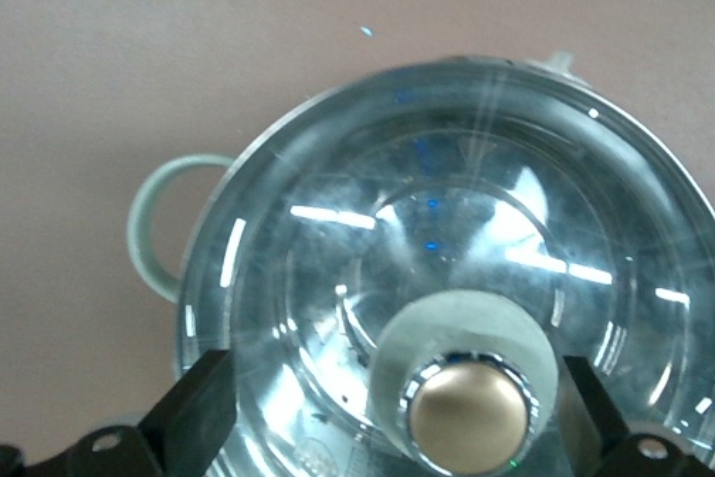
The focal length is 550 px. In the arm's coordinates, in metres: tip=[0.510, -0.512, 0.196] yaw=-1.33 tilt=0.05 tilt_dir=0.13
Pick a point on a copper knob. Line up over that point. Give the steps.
Copper knob: pixel (468, 412)
Where the gripper would land: (399, 379)
Error right in the picture ≈ 0.021 m
Error up in the picture ≈ -0.008 m
Picture right, in the arm's axes = (cos(yaw), sin(yaw)) = (cos(-1.33), sin(-1.33)) = (0.238, -0.971)
Picture up, in the arm's axes = (-sin(yaw), cos(yaw)) = (0.971, 0.238)
Move = error right · picture right + error up · picture up = 0.021 · (0.238, -0.971) + (-0.008) · (0.971, 0.238) = (-0.003, -0.022) m
Goal = tip + move = (0.510, -0.512) + (-0.003, -0.022) = (0.507, -0.534) m
Distance to move = √((-0.003)² + (-0.022)²) = 0.022 m
Lined up before the move (within 0.02 m)? 0.022 ≥ 0.02, so no
